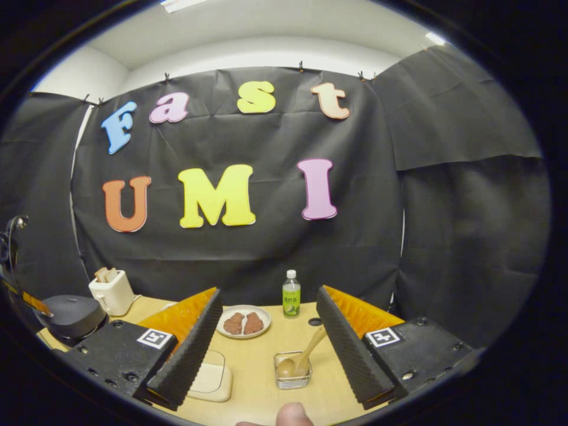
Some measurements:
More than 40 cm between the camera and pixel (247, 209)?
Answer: Yes.
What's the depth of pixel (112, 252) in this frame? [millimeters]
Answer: 665 mm.
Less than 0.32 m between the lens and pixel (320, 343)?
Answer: No.
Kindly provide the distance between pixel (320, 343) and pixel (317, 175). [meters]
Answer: 0.773 m.
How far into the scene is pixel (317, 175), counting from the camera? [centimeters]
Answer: 86.7 cm.
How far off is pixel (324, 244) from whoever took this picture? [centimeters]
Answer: 86.4 cm.
